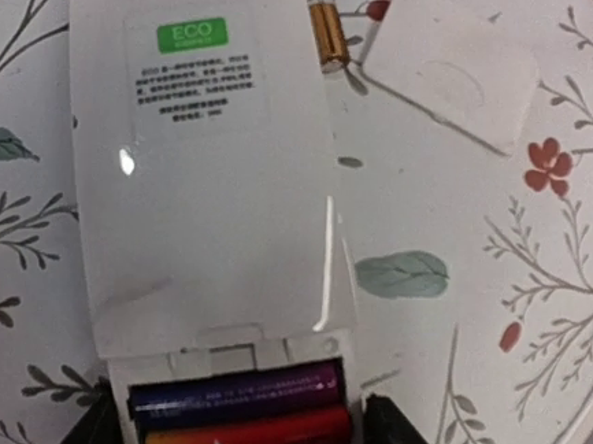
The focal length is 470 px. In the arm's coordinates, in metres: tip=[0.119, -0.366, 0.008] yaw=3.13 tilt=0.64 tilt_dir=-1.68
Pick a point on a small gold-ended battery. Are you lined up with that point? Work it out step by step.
Small gold-ended battery: at (334, 59)
Going straight down, the gripper lands at: (243, 421)
Error right in the picture ≈ 0.023 m
Error up in the picture ≈ 0.084 m
Picture right, in the arm's axes = (cos(yaw), sin(yaw)) = (cos(3.13), sin(3.13)) = (-1.000, 0.012)
Picture up, in the arm's axes = (-sin(yaw), cos(yaw)) = (-0.012, -1.000)
Move = error right × picture right + error up × picture up = 0.023 × (-1.000, 0.012) + 0.084 × (-0.012, -1.000) = (-0.024, -0.084) m
New position = tip + move = (0.119, -0.366) + (-0.024, -0.084) = (0.095, -0.450) m
Distance to move = √((-0.024)² + (-0.084)²) = 0.087 m
Lined up (within 0.02 m)? 0.087 ≥ 0.02, so no
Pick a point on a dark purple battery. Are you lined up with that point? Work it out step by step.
Dark purple battery: at (255, 395)
Going straight down, the gripper lands at: (243, 421)
Error right in the picture ≈ 0.002 m
Error up in the picture ≈ 0.007 m
Picture right, in the arm's axes = (cos(yaw), sin(yaw)) = (cos(3.13), sin(3.13)) = (-1.000, 0.012)
Picture up, in the arm's axes = (-sin(yaw), cos(yaw)) = (-0.012, -1.000)
Move = error right × picture right + error up × picture up = 0.002 × (-1.000, 0.012) + 0.007 × (-0.012, -1.000) = (-0.002, -0.007) m
New position = tip + move = (0.119, -0.366) + (-0.002, -0.007) = (0.117, -0.373) m
Distance to move = √((-0.002)² + (-0.007)²) = 0.007 m
Lined up (within 0.02 m)? 0.007 < 0.02, so yes
